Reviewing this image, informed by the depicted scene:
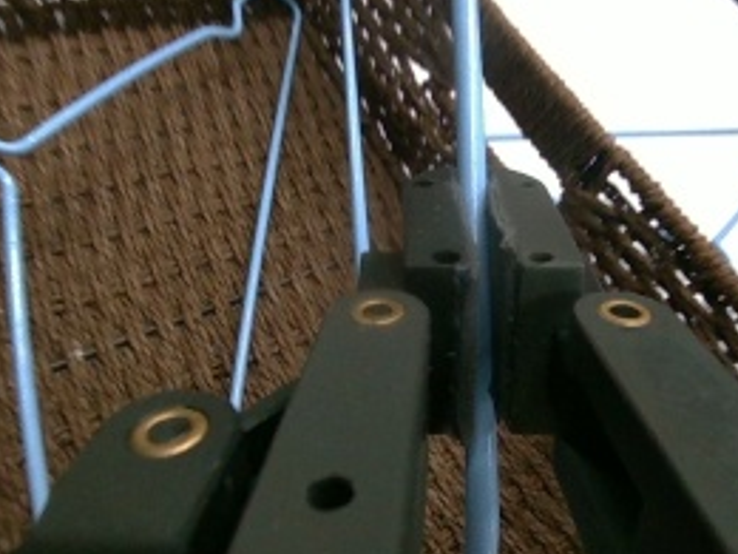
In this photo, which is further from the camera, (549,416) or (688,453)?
(549,416)

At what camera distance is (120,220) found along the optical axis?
268 millimetres

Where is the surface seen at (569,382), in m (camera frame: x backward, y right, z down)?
(-0.082, 0.028, 0.014)

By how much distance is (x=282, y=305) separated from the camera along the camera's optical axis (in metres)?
0.270

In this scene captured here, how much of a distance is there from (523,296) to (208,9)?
0.328 meters

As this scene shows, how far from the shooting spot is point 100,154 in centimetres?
28.2

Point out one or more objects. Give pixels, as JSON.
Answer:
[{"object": "hanger", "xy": [466, 106]}]

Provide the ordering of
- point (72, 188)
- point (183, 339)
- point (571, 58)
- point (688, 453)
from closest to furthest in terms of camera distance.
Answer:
1. point (688, 453)
2. point (183, 339)
3. point (72, 188)
4. point (571, 58)

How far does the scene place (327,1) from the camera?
0.344 meters

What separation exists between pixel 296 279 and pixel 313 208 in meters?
0.043

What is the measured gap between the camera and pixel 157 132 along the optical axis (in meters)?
0.299

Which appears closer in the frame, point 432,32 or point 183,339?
point 183,339

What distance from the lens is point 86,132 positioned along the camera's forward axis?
0.286 metres

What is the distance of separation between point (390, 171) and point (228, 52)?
0.110 m

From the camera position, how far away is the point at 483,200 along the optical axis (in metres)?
0.108

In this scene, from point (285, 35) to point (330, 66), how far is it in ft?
0.110

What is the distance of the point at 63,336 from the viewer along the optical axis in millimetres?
236

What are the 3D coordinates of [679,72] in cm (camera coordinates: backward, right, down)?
(-51.3, 27.2, -17.9)
